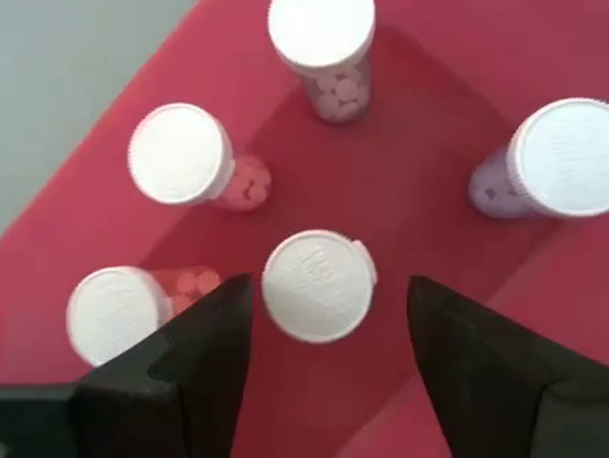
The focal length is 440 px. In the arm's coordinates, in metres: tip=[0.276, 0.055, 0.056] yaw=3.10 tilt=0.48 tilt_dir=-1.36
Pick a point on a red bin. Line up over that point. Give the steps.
Red bin: at (423, 171)
Where the gripper would land: (331, 293)
Gap right in the picture ≈ 0.032 m
Gap up in the picture ≈ 0.040 m
Picture right, in the arm's axes = (cos(yaw), sin(yaw)) = (cos(3.10), sin(3.10)) = (-0.999, 0.042)
Picture up, in the arm's axes = (-sin(yaw), cos(yaw)) = (-0.042, -0.999)
Move = gap right × picture right + gap up × picture up = 0.032 × (-0.999, 0.042) + 0.040 × (-0.042, -0.999) = (-0.034, -0.039) m
Target = tip + move = (0.276, 0.055) + (-0.034, -0.039) = (0.242, 0.016) m
Distance to move = √((-0.034)² + (-0.039)²) = 0.052 m
Lined up to begin with (within 0.02 m)? 0.052 ≥ 0.02, so no
